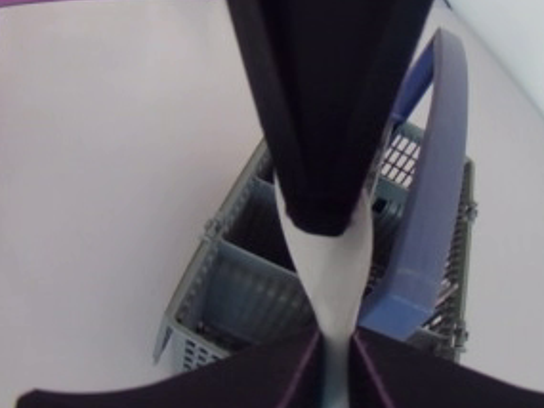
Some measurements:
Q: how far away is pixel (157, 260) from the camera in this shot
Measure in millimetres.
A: Maybe 335 millimetres.
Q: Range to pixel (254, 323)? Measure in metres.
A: I'd estimate 0.266 metres.
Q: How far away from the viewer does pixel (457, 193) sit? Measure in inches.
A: 5.6 inches, roughly.
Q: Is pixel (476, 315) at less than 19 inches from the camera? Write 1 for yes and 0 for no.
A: 1
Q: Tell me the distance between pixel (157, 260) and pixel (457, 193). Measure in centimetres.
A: ~25.3 centimetres
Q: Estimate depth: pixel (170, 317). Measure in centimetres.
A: It's roughly 19.3 centimetres from the lens.
